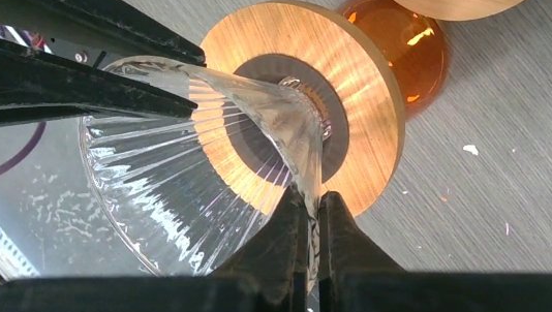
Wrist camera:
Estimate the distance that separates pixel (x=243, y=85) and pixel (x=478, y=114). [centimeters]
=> 19.9 centimetres.
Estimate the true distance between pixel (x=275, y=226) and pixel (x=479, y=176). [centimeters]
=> 23.9 centimetres.
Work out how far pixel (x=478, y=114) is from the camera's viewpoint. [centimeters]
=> 28.2 centimetres.
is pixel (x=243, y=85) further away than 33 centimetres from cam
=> Nope.
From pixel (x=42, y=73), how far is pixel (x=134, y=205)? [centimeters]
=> 8.2 centimetres.
